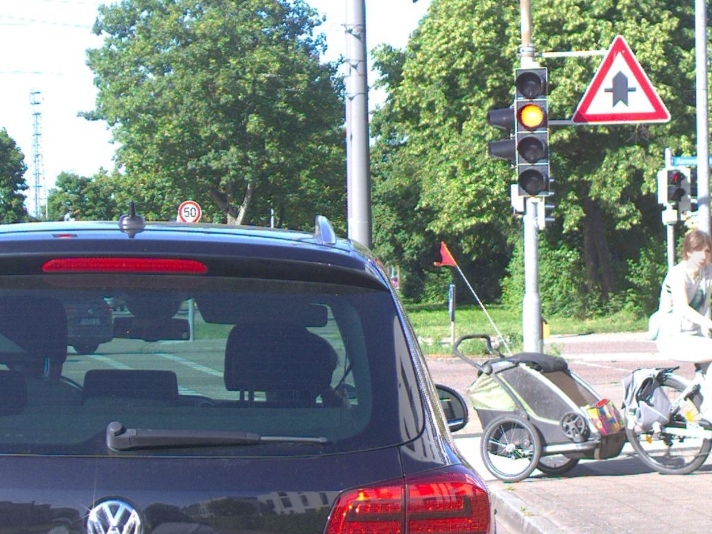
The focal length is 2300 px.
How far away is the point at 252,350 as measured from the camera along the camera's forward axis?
4787 mm

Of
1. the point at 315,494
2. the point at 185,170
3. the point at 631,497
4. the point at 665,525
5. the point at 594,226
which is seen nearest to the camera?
the point at 315,494

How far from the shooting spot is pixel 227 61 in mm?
68666

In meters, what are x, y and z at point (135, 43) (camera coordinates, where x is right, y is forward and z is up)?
(-6.54, 68.00, 6.59)

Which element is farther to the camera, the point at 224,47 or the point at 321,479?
the point at 224,47

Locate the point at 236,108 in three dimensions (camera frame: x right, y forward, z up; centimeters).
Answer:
(-350, 6715, 462)

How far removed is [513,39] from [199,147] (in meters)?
23.7

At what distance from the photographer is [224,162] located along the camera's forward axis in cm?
6763

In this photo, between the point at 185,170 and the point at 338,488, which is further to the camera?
the point at 185,170

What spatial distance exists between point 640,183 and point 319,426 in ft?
148

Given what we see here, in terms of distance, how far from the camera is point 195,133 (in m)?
67.0

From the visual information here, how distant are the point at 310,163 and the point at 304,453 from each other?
63.7 meters

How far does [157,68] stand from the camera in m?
70.1

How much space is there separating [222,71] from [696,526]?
53.5 metres

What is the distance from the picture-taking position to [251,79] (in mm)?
65780

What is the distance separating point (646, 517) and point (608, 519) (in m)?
0.23

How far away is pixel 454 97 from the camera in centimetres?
5183

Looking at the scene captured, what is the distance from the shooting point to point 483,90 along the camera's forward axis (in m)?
49.4

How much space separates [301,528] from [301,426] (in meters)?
0.21

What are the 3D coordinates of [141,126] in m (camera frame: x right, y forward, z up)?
(-6.36, 68.01, 4.15)

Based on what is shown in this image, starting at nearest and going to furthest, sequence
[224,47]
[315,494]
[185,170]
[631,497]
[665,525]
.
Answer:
[315,494] → [665,525] → [631,497] → [224,47] → [185,170]

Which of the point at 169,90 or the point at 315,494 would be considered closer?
the point at 315,494

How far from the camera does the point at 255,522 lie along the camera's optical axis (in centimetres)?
467
